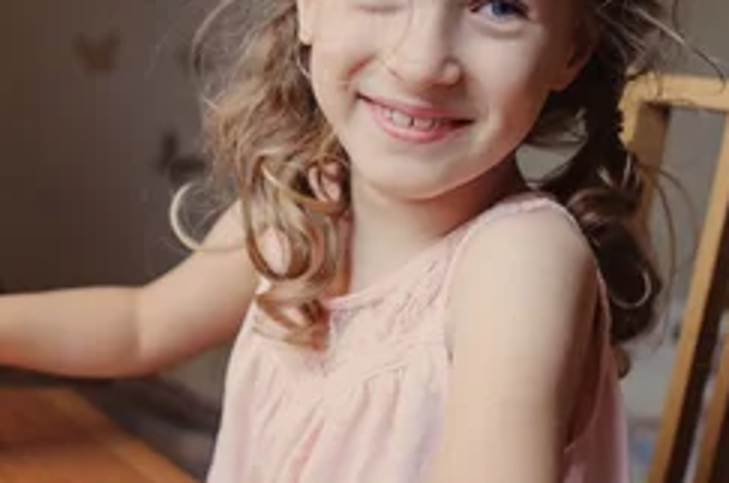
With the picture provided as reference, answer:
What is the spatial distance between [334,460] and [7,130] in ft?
7.05

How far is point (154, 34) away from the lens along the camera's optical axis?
119 inches

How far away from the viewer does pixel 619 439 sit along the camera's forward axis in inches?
37.2

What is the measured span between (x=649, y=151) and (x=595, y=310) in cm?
40

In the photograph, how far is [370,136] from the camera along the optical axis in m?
0.90

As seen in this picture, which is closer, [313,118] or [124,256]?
[313,118]

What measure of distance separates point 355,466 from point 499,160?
0.20 metres

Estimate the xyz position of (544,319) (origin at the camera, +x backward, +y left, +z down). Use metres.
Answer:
(-0.80, -0.09, 0.04)

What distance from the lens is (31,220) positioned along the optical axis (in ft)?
9.86

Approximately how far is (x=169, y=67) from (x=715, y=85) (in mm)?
2022

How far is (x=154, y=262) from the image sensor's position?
310 centimetres

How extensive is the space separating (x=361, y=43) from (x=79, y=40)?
2.19m

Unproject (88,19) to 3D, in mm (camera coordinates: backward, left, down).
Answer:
(-2990, 530, -428)

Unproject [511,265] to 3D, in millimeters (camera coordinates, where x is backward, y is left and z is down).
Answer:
(-828, -75, 12)

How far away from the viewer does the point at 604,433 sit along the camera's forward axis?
94 cm

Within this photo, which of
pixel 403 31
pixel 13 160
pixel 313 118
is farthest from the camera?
pixel 13 160

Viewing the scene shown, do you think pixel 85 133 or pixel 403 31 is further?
pixel 85 133

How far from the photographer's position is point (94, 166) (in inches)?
119

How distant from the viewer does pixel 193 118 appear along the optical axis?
3.09 m

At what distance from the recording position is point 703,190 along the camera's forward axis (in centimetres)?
325

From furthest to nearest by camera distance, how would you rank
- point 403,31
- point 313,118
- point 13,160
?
point 13,160
point 313,118
point 403,31

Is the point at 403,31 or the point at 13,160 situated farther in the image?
the point at 13,160

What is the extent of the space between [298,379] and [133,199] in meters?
2.10
